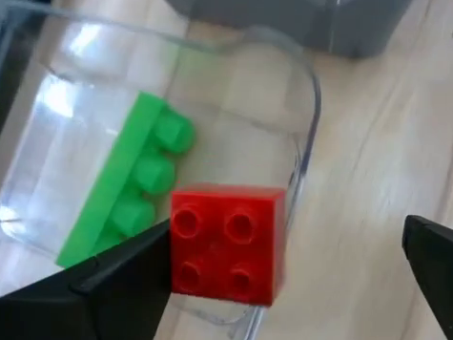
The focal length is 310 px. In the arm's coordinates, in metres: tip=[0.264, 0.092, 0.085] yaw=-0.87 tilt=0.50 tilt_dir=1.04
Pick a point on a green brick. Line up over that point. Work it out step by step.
Green brick: at (129, 177)
Where the gripper would land: (295, 229)
Offset right in the picture ≈ -0.112 m
Offset up in the picture ≈ 0.027 m
Picture right, in the arm's axes = (cos(yaw), sin(yaw)) = (cos(-0.87), sin(-0.87)) = (0.645, -0.764)
Picture up, in the arm's axes = (-sin(yaw), cos(yaw)) = (0.764, 0.645)
Move = offset right × picture right + offset up × picture up = -0.112 × (0.645, -0.764) + 0.027 × (0.764, 0.645) = (-0.052, 0.103) m
Goal = tip + move = (0.264, 0.092) + (-0.052, 0.103) = (0.212, 0.195) m
Length of the move = √((-0.052)² + 0.103²) = 0.115 m
Already lined up (within 0.02 m)? 0.115 ≥ 0.02, so no
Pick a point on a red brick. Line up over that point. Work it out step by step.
Red brick: at (227, 244)
Where the gripper would land: (295, 229)
Offset right in the picture ≈ -0.017 m
Offset up in the picture ≈ -0.004 m
Picture right, in the arm's axes = (cos(yaw), sin(yaw)) = (cos(-0.87), sin(-0.87)) = (0.645, -0.764)
Picture up, in the arm's axes = (-sin(yaw), cos(yaw)) = (0.764, 0.645)
Move = offset right × picture right + offset up × picture up = -0.017 × (0.645, -0.764) + (-0.004) × (0.764, 0.645) = (-0.014, 0.010) m
Goal = tip + move = (0.264, 0.092) + (-0.014, 0.010) = (0.250, 0.102) m
Length of the move = √((-0.014)² + 0.010²) = 0.017 m
Already lined up (within 0.02 m)? 0.017 < 0.02, so yes
